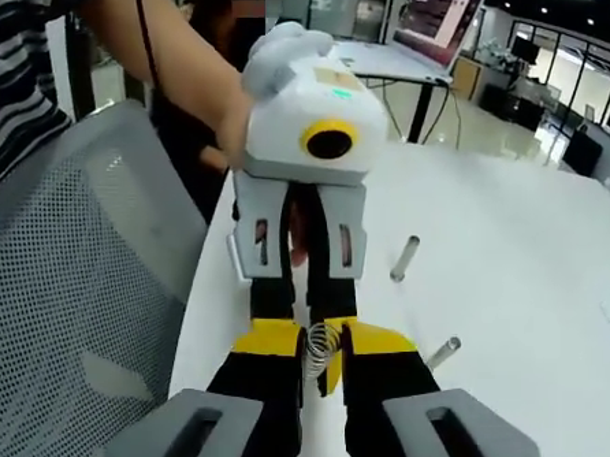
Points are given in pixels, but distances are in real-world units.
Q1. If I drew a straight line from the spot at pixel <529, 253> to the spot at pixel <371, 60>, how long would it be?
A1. 0.498 m

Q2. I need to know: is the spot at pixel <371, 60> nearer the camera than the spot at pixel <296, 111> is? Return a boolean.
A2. false

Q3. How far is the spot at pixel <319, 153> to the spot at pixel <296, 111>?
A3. 0.026 m

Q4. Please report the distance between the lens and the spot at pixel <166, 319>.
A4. 0.246 m

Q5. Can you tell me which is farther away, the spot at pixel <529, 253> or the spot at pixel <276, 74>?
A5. the spot at pixel <529, 253>

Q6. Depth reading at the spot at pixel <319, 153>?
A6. 0.138 m

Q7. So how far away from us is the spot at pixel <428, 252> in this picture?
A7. 0.338 m

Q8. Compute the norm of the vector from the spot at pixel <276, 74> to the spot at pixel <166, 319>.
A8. 0.234 m

